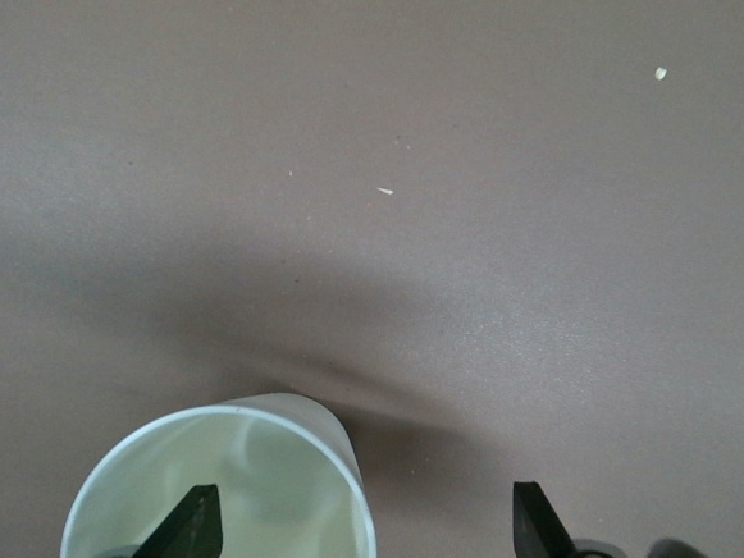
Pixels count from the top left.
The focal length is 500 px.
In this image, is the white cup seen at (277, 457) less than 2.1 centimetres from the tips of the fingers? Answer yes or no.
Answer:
no
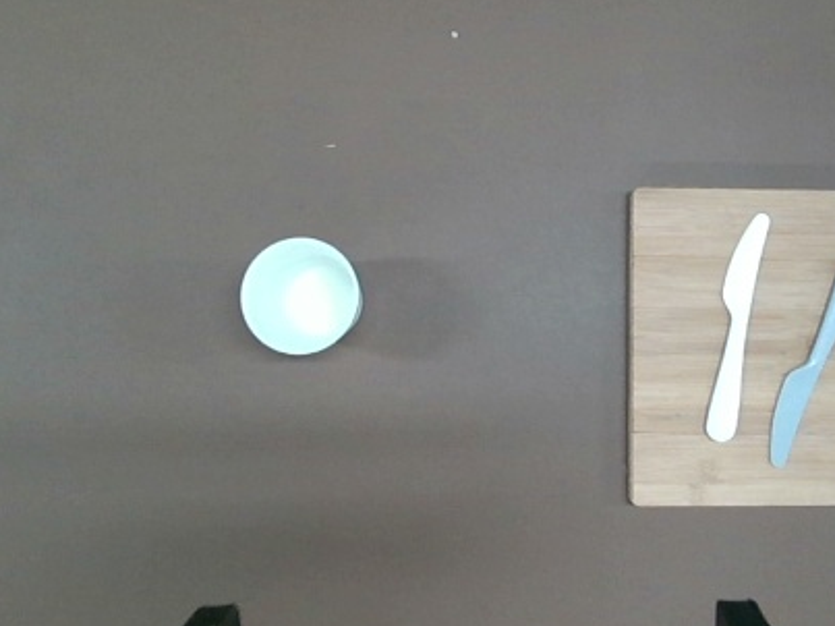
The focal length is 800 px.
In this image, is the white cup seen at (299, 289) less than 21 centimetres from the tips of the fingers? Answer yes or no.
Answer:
no
